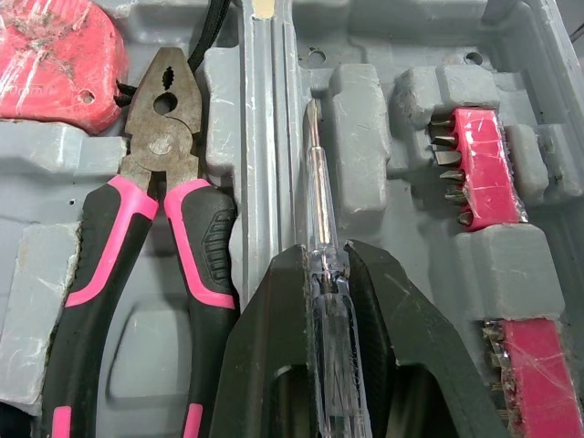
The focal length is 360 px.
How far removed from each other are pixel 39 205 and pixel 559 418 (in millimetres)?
180

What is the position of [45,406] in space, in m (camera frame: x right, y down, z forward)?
(-0.068, 0.051, 0.097)

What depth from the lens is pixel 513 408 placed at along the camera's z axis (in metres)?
0.108

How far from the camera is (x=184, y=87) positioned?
0.434 feet

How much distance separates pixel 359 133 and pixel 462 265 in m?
0.057

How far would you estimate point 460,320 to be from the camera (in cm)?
12.1

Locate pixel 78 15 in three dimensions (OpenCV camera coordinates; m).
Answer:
(-0.083, -0.080, 0.136)

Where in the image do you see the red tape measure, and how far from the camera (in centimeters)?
[51,60], 12.9 centimeters

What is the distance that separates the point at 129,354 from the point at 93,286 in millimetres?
23

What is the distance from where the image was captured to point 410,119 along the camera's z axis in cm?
13.8

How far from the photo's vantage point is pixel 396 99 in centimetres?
14.5

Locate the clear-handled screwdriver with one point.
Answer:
(319, 209)

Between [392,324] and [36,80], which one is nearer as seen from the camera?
[392,324]

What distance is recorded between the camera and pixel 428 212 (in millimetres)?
133

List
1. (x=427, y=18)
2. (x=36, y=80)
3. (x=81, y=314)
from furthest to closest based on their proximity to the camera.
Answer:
(x=427, y=18) → (x=36, y=80) → (x=81, y=314)

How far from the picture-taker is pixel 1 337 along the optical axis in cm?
10.8

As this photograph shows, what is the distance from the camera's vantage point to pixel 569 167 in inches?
5.05

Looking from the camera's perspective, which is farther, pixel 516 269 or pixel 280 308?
pixel 516 269

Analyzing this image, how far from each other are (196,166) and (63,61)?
65mm
